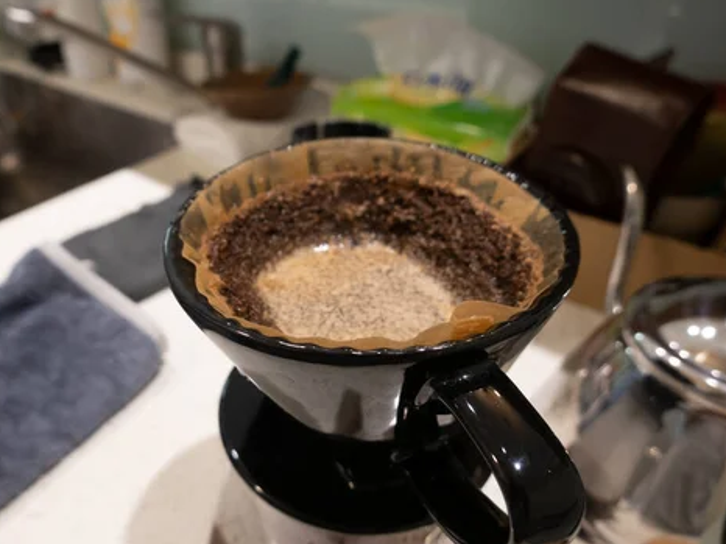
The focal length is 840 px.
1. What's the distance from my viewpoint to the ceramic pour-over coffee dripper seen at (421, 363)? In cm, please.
It's 20.2 centimeters away.
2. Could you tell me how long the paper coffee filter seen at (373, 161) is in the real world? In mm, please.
My estimate is 113 millimeters.
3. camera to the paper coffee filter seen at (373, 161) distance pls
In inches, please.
The depth is 10.5 inches.
